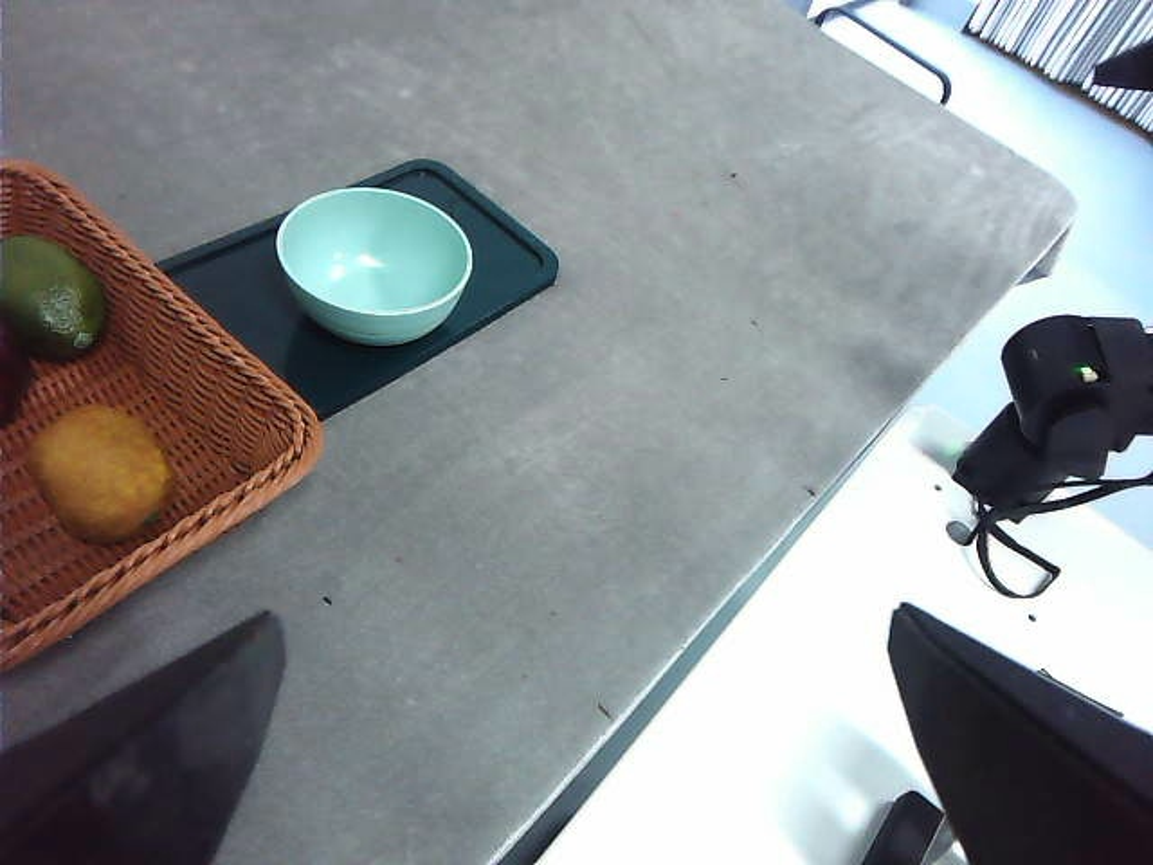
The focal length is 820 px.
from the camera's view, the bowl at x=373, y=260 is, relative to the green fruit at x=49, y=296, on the right.
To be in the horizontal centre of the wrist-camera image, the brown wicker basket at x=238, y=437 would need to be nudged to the right.
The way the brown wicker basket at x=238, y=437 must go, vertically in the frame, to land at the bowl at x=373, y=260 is up.
